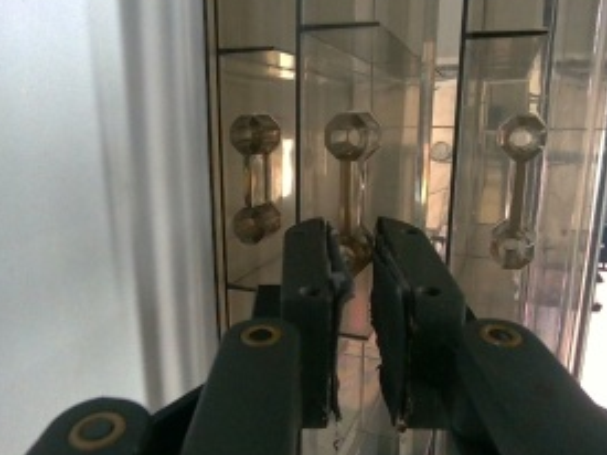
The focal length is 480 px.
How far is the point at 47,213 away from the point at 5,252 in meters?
0.01

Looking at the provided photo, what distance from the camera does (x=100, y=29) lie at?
0.349ft

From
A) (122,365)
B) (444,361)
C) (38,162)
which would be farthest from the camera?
(122,365)

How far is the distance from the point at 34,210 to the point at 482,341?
8.6 cm

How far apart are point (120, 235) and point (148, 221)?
0.033 ft

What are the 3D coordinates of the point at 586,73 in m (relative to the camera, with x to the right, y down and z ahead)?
(0.063, -0.034, 0.105)

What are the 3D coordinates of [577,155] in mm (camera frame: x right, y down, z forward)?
(62, -16, 108)

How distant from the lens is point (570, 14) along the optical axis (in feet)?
0.34

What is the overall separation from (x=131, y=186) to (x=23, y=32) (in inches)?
1.60

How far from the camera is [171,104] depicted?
12.9 centimetres

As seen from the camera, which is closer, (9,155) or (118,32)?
(9,155)

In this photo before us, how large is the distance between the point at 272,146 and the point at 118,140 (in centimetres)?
3.6

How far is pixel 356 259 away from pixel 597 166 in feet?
0.19

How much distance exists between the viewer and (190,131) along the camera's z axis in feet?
0.45

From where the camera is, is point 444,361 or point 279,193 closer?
point 444,361

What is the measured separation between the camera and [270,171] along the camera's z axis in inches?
4.79

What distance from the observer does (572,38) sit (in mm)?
105

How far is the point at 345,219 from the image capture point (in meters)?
0.11

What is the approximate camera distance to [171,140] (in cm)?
13.1

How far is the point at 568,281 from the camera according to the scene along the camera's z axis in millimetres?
102

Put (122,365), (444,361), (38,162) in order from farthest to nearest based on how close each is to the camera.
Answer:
(122,365)
(38,162)
(444,361)

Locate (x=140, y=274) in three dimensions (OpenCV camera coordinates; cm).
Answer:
(-4.2, 1.2, 12.5)

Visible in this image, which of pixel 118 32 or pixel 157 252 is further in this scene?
pixel 157 252
